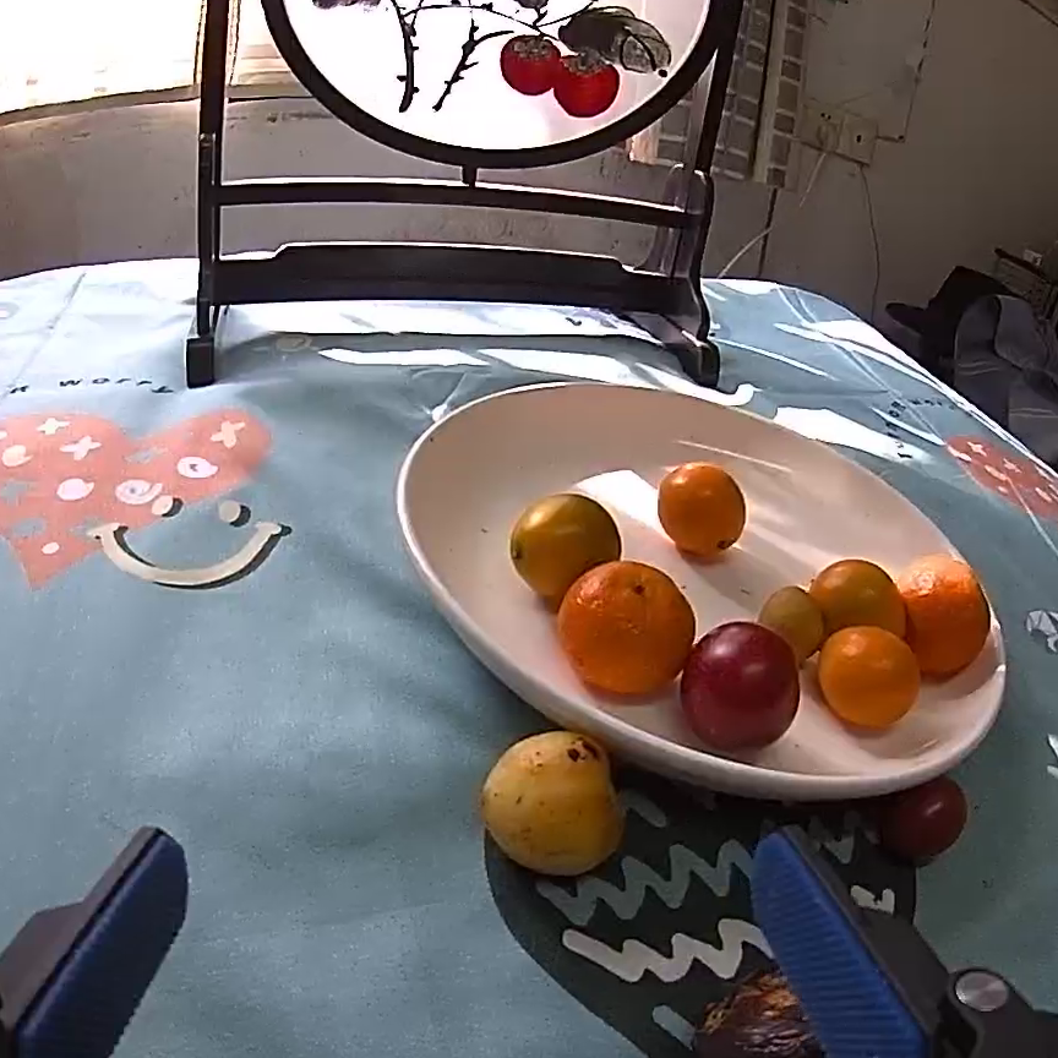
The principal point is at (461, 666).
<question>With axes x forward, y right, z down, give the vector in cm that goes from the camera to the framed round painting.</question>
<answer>[35.8, 1.6, -39.2]</answer>
